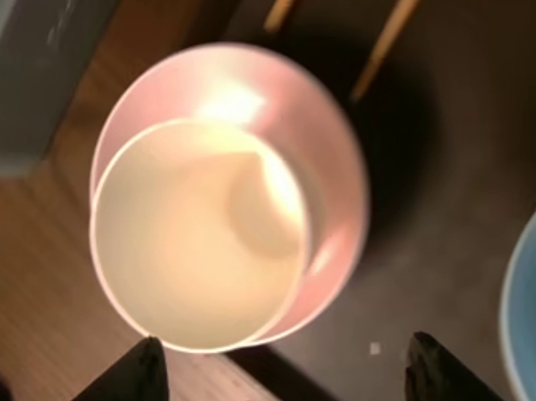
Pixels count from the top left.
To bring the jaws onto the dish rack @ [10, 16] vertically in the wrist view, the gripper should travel 46 millimetres up.
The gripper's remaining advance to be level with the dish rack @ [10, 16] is 163 millimetres.
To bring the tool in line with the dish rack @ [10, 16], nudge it left.
